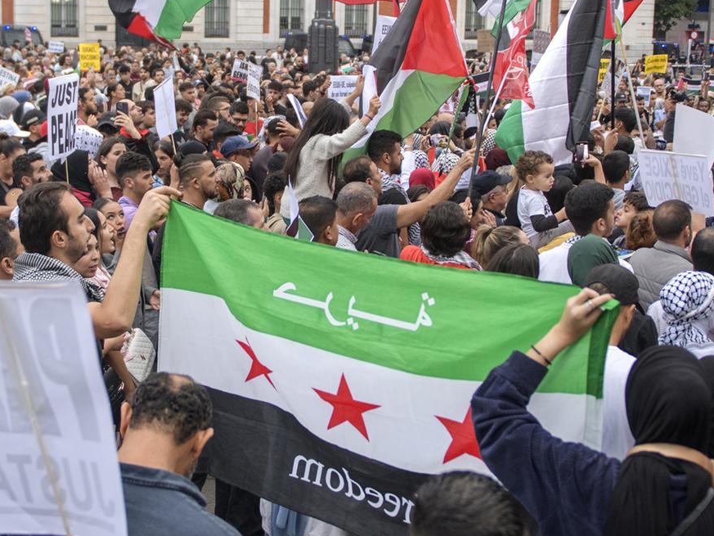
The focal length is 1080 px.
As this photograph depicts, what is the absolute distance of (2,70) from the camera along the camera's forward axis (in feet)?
51.6

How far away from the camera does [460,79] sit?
7.77 m

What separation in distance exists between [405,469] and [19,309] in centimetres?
162

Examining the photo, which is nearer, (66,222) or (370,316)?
(370,316)

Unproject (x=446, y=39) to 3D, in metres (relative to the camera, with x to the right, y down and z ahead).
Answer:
(0.65, -1.66, 7.83)

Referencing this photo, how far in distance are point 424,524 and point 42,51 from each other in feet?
89.5

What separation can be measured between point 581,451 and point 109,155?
5646 millimetres

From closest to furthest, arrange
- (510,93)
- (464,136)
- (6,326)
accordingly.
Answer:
(6,326), (510,93), (464,136)

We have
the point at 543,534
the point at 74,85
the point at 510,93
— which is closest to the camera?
the point at 543,534

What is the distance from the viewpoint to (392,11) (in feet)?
48.5

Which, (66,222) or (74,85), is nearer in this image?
(66,222)

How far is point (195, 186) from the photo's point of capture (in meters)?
5.81

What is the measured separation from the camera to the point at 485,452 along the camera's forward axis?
113 inches

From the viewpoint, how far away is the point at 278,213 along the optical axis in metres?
7.52

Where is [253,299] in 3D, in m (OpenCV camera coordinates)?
(-0.36, 0.11, 3.78)

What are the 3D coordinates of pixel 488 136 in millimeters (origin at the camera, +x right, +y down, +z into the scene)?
(1452, -1470, 12084)

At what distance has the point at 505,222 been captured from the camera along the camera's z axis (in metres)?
6.98

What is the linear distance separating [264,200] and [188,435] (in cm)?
542

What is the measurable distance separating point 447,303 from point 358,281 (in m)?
0.32

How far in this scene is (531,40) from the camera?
116 feet

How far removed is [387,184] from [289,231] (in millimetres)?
1634

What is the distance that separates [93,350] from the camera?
231 centimetres

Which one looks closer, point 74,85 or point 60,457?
point 60,457
